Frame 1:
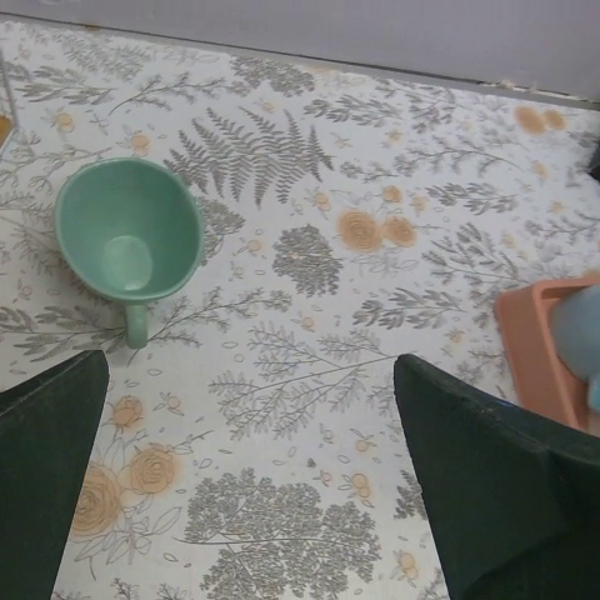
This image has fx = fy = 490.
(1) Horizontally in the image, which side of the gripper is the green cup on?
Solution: Left
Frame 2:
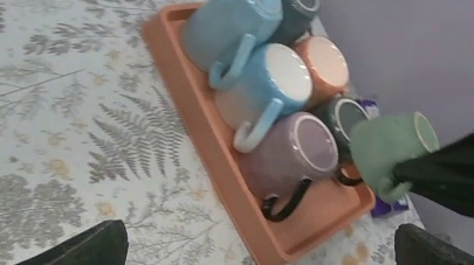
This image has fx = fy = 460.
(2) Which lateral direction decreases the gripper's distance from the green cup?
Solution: Right
